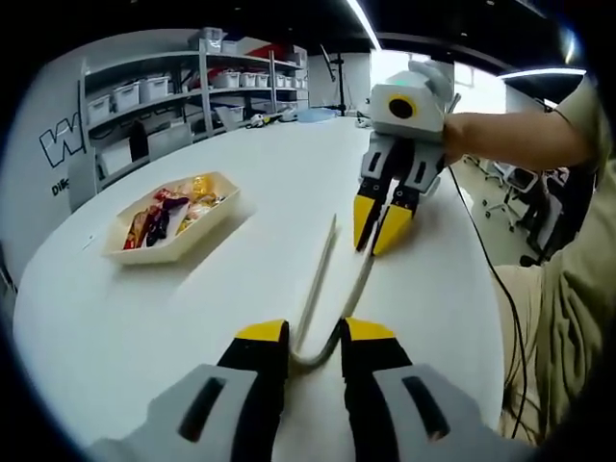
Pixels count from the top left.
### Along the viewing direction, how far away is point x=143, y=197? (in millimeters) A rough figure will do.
249 mm, roughly.

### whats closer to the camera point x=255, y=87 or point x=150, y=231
Point x=150, y=231 is closer.

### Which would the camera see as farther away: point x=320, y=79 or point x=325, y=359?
Point x=320, y=79, it's more distant.

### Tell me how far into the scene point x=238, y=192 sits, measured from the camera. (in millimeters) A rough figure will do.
About 224 mm.

